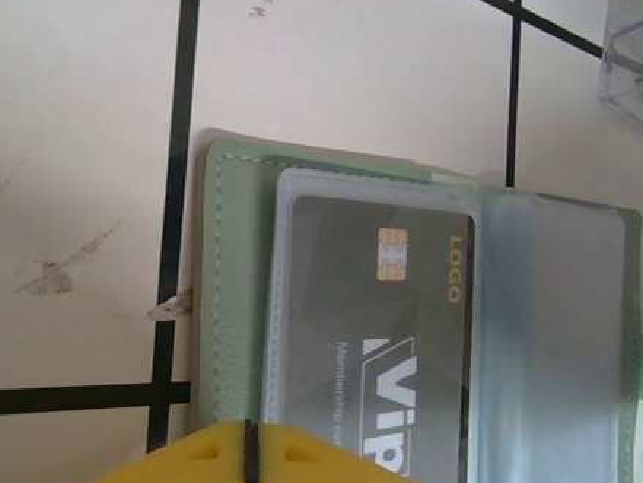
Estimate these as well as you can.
1. How far do the arm's fingertips sit from the grey card at (369, 314)? In metres, please. A rough figure will do.
0.04 m
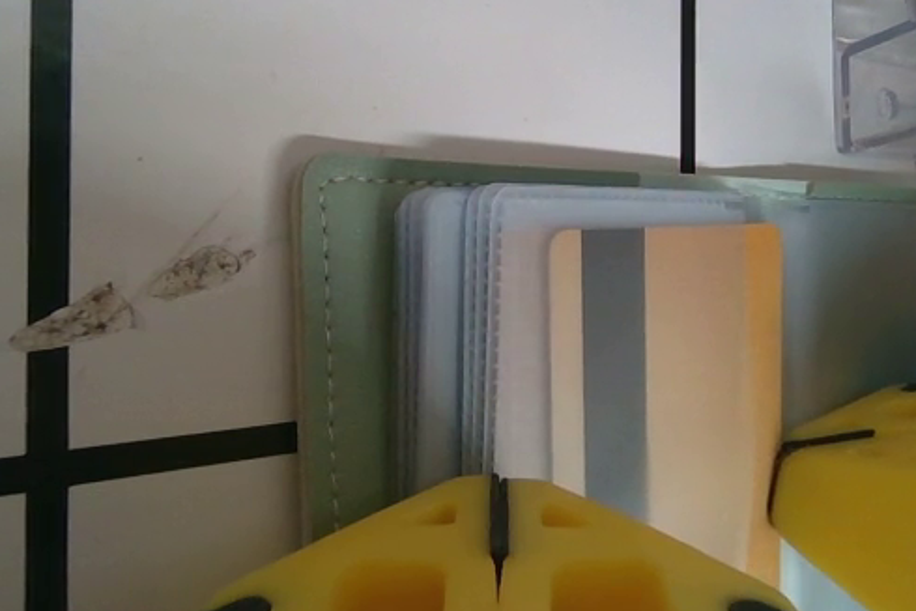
2. How far do the arm's fingertips sit from the card holder at (348, 337)? In metres, please. A rough figure will do.
0.03 m
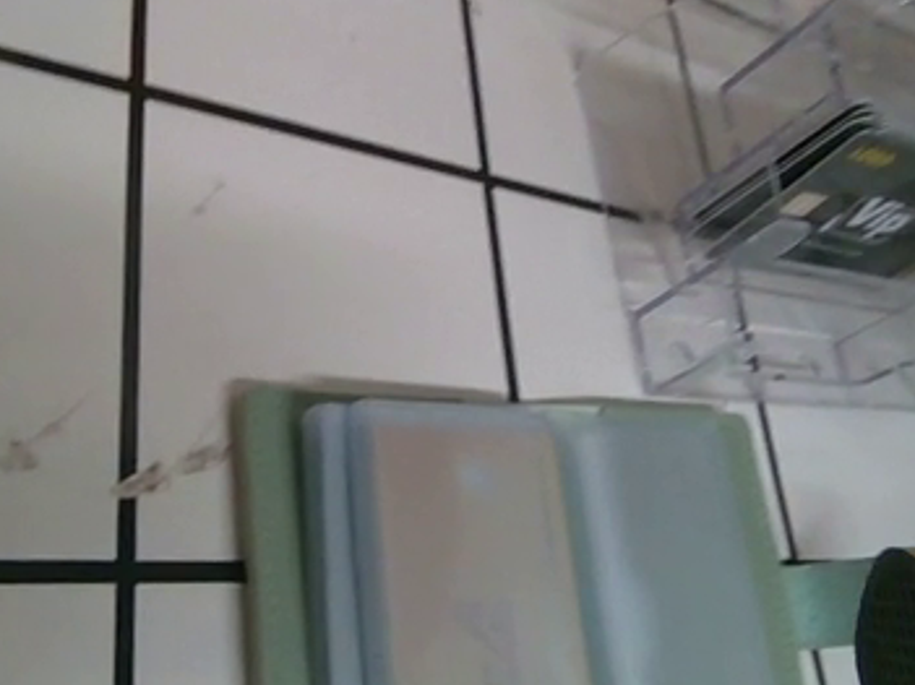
3. How far do the arm's fingertips sit from the card holder at (892, 209)?
[A] 0.68 m
[B] 0.40 m
[C] 1.15 m
[D] 0.24 m
D
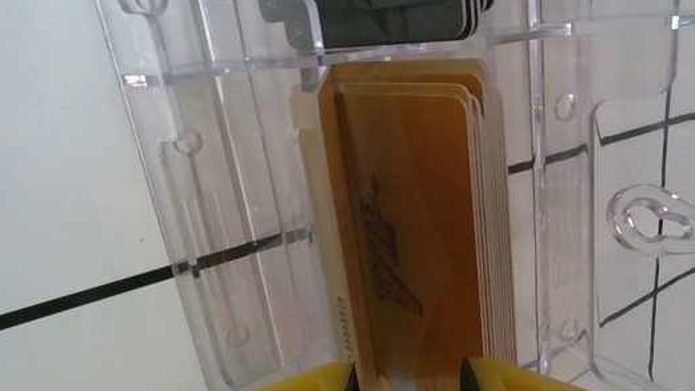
4. How far do the arm's fingertips sit from the gold card? In metres, please. A rough figure will do.
0.03 m
